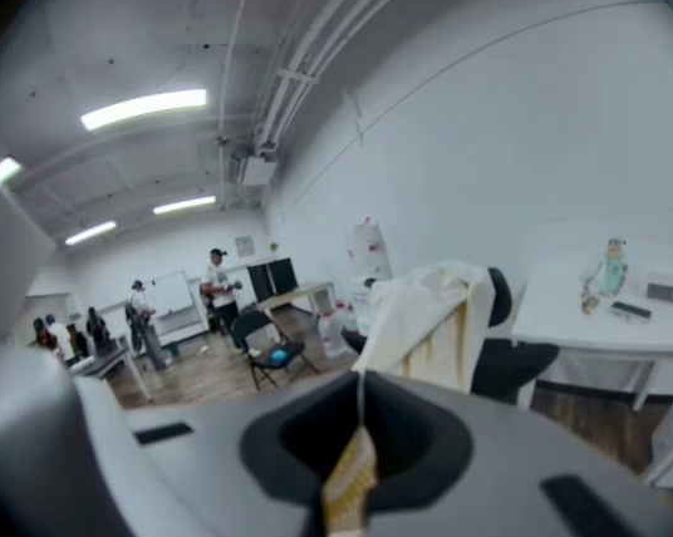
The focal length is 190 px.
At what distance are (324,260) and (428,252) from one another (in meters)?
1.730

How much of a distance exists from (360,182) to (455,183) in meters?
0.942

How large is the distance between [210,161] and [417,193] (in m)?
3.892

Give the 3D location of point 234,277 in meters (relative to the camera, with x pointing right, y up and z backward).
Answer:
(-2.752, -0.232, -4.819)

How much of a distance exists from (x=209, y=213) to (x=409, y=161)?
5160mm

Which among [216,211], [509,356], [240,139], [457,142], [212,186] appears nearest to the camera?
[509,356]

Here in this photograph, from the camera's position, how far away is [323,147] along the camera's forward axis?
210.5 centimetres

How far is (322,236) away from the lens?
267.3 centimetres

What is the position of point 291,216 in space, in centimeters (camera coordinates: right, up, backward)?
(-84.8, 98.1, -350.0)

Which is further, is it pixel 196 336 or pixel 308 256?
pixel 196 336

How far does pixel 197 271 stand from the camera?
4.368 meters

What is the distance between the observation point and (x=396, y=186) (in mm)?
1390

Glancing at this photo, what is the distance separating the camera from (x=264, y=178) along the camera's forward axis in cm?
344.1

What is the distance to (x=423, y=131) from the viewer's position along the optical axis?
105.2cm

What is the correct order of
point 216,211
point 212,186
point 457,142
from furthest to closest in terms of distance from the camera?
point 216,211 > point 212,186 > point 457,142

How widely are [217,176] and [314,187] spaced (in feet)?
9.144

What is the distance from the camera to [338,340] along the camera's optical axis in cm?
222.1

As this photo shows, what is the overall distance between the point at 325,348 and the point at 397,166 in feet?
6.815

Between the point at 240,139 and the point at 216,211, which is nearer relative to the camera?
the point at 240,139

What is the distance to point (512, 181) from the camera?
694 mm

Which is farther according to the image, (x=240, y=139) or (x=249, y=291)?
(x=249, y=291)

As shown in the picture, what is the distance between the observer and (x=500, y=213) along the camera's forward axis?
0.798 meters

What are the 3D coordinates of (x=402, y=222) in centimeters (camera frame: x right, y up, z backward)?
(52.3, 37.4, -143.0)
